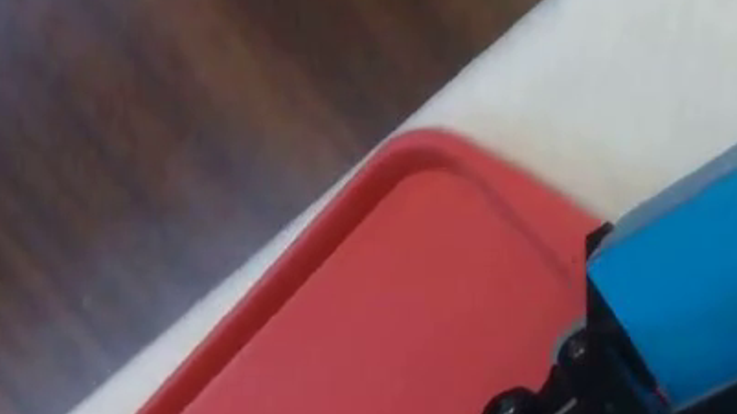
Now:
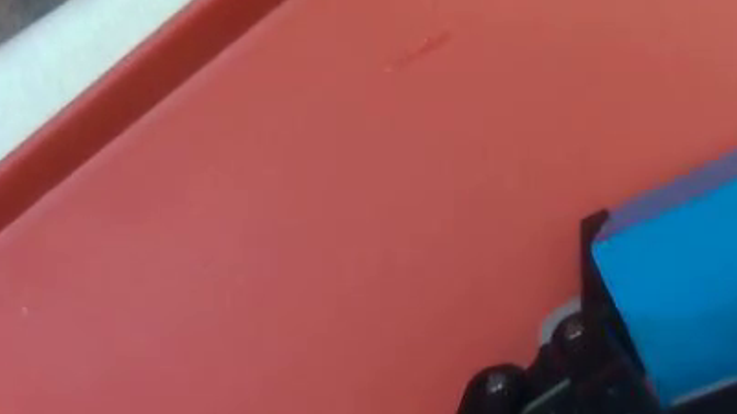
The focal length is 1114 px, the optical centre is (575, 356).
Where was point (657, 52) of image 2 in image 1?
out of view
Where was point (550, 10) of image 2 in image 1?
out of view
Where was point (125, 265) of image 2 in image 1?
out of view
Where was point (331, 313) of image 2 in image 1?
out of view
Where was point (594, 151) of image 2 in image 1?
out of view
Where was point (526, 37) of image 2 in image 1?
out of view
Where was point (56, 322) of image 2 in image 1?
out of view
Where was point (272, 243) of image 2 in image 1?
out of view
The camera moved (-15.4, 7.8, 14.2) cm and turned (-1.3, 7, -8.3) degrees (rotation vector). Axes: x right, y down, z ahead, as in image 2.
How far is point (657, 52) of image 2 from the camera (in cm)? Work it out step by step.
In image 1: out of view, so can't triangulate
Depth by eye ≈ 26.6 cm
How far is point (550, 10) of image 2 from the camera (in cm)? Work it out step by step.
In image 1: out of view, so can't triangulate
Depth by eye ≈ 26.7 cm
